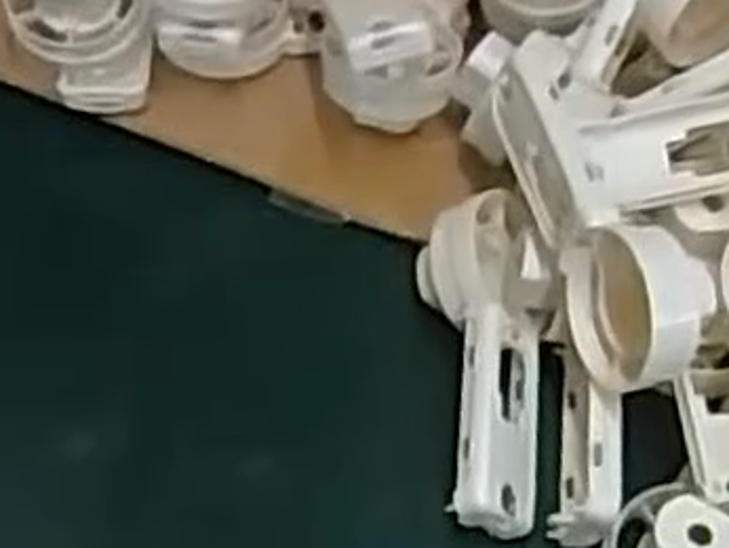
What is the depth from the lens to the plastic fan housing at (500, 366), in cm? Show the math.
Edges: (472, 195), (520, 539)
Physical size across the line of sight: about 8.9 cm
Size in pixels = sqrt((520 - 472)^2 + (539 - 195)^2) = 347 px
Focal length: about 1440 px
Distance = focal length * physical size / size in pixels = 1440 * 8.9 / 347 = 36.9 cm
